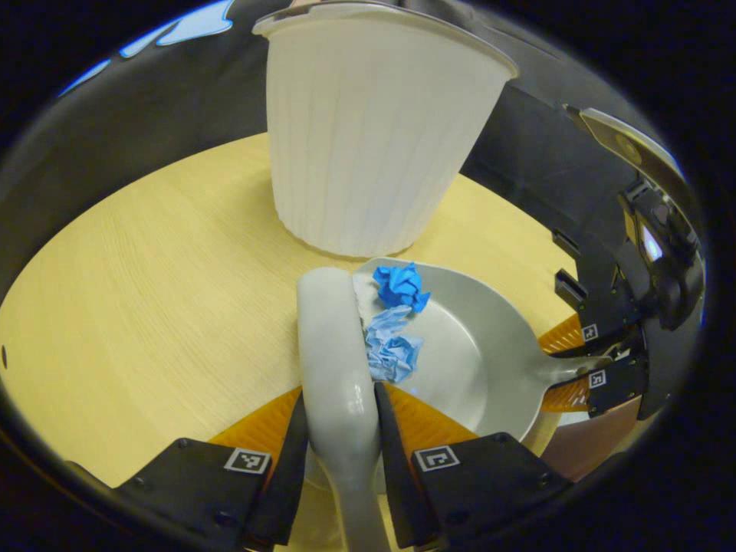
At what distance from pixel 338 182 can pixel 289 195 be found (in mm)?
63

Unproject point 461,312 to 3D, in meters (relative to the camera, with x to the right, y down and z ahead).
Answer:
(0.103, 0.044, 0.252)

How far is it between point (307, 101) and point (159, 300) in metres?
0.246

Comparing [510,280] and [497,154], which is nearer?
[510,280]

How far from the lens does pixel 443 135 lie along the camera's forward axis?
0.149 m

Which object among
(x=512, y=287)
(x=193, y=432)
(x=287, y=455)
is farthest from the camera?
(x=512, y=287)

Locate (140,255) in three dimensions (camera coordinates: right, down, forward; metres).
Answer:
(-0.275, -0.031, 0.203)

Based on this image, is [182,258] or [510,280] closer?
[182,258]

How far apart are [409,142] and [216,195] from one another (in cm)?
29.3

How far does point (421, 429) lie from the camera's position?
9.0cm

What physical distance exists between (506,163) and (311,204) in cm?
82.0

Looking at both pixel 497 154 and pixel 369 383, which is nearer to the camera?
pixel 369 383

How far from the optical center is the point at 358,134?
5.73 inches

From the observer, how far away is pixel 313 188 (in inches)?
7.87

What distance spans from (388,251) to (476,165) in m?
0.744

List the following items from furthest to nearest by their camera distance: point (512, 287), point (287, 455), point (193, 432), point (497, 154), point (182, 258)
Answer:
point (497, 154) → point (512, 287) → point (182, 258) → point (193, 432) → point (287, 455)

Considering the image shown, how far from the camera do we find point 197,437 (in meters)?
0.119

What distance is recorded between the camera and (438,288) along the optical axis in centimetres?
24.9

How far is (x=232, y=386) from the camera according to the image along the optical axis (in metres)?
0.160

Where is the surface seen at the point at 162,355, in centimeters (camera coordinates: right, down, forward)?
(-18.3, 8.2, 15.2)

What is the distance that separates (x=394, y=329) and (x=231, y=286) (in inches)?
6.57

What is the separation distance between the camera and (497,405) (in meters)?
0.190

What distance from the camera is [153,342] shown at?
0.510 feet
